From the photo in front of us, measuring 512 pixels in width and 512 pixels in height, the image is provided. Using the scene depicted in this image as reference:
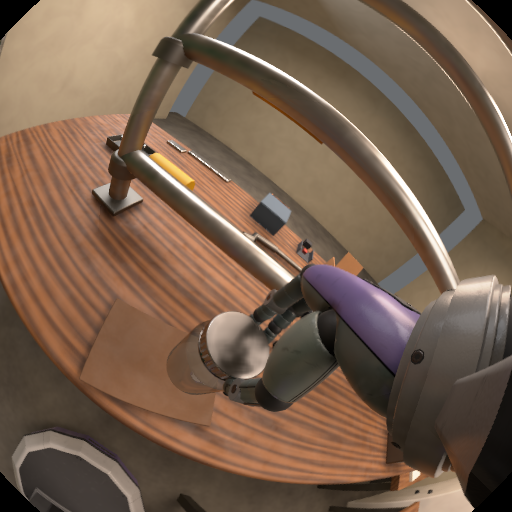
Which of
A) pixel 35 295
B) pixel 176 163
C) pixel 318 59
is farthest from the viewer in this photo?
pixel 318 59

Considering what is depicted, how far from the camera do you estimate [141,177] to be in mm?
381

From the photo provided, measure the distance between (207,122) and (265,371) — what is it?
4.954 meters

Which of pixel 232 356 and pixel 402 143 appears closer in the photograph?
pixel 232 356

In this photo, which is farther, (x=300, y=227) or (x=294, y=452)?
(x=300, y=227)

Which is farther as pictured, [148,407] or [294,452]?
[294,452]

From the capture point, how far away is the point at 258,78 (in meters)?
0.228

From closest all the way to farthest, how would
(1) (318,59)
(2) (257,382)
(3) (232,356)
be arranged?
(2) (257,382) → (3) (232,356) → (1) (318,59)

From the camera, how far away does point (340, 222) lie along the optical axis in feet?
13.666

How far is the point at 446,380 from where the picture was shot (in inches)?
0.87

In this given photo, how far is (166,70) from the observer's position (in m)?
0.248

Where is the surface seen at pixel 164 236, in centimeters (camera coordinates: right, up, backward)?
(-25.3, 5.4, -51.7)

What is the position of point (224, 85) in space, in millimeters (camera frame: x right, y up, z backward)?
(-683, 3695, -3238)

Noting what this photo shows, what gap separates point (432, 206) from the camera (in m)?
3.201

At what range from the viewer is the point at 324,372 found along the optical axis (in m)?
0.071

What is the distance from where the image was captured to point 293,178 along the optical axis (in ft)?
13.106

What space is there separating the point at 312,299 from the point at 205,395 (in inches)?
13.73

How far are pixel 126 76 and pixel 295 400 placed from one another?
3513 millimetres

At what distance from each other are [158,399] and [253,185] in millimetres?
3412

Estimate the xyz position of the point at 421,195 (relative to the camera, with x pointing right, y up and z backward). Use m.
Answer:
(3.591, 1.313, -3.203)

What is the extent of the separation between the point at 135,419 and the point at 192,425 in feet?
0.353

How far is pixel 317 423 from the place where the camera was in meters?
0.408

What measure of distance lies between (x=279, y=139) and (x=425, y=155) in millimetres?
3170
